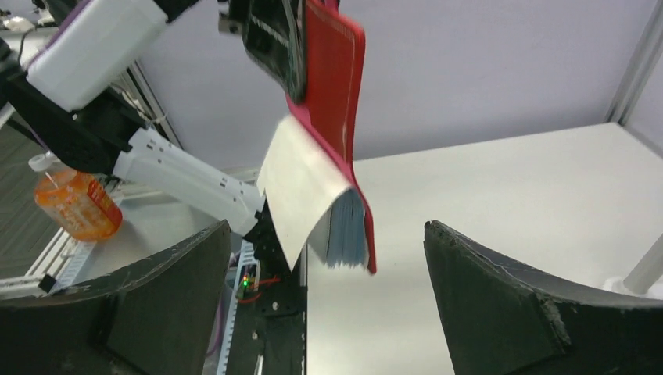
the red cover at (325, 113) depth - 16.9 cm
